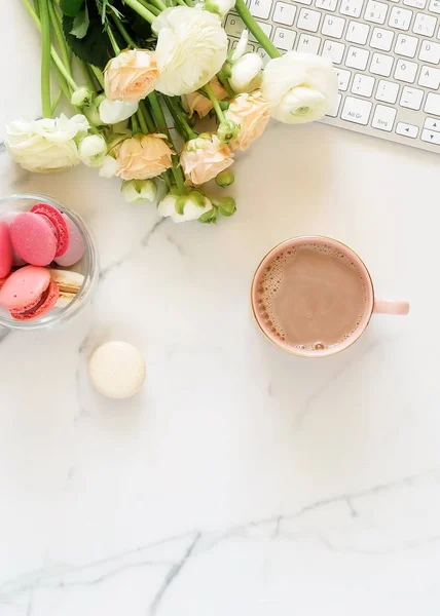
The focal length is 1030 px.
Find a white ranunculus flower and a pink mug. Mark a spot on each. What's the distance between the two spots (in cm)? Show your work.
White ranunculus flower: pixel (188, 49), depth ≈ 65.1 cm
Pink mug: pixel (366, 289), depth ≈ 73.8 cm
Offset across the image ≈ 19.5 cm
Depth offset = 73.8 − 65.1 = 8.7 cm
Distance = √(offset across the image² + depth offset²) = √(19.5² + 8.7²) = 21.4 cm
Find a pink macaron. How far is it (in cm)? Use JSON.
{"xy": [56, 224], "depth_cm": 72.4}
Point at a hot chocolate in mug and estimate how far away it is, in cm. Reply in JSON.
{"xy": [315, 296], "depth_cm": 75.2}
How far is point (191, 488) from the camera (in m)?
0.778
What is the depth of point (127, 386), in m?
0.758
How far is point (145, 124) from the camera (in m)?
0.720
